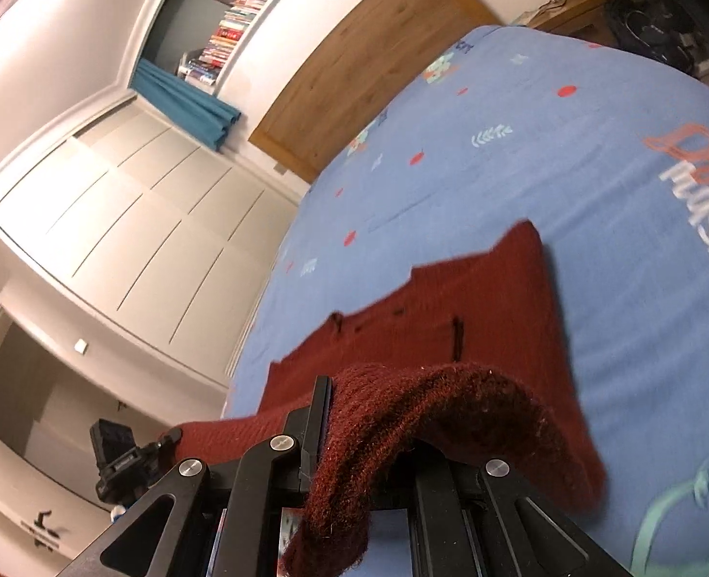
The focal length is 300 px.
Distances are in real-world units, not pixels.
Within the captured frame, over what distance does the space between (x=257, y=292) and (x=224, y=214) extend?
0.543 metres

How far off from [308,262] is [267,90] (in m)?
1.358

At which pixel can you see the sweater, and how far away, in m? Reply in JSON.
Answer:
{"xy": [488, 313], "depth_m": 0.227}

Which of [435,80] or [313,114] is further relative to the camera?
[313,114]

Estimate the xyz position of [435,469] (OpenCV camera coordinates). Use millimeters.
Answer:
(22, 47, 67)

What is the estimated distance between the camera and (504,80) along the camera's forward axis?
482 millimetres

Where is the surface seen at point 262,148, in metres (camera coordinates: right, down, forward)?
(-0.582, -0.908, 1.733)

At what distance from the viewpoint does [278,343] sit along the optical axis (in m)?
0.663

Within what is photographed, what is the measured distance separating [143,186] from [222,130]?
0.624m

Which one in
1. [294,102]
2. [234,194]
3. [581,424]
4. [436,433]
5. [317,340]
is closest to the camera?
[436,433]

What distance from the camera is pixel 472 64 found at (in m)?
0.724

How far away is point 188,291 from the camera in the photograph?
4.313ft

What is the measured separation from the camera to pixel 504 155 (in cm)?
36.0

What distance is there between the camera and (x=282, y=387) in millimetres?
466

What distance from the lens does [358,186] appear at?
2.817 feet

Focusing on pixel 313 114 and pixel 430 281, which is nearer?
pixel 430 281

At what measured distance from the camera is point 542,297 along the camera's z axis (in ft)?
0.625
